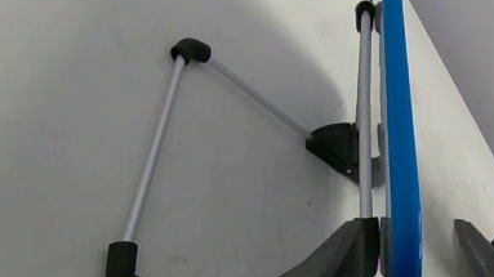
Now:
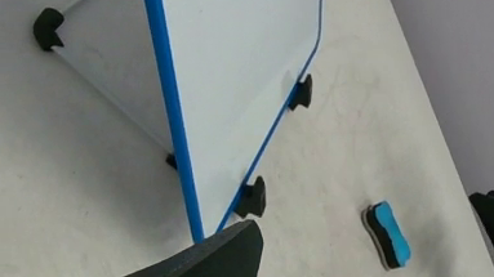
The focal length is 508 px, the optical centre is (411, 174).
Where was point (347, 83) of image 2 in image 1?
hidden
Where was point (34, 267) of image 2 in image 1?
out of view
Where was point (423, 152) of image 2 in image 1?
[466, 152]
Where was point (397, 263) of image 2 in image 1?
out of view
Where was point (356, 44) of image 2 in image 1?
hidden
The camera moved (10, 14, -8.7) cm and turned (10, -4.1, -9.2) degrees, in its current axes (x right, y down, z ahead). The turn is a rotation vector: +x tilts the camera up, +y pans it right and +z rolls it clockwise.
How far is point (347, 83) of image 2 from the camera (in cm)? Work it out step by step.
Same point in image 1: hidden, so can't triangulate
Depth by eye ≈ 62.2 cm
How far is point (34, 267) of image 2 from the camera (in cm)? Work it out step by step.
Same point in image 1: out of view, so can't triangulate
Depth by eye ≈ 24.6 cm
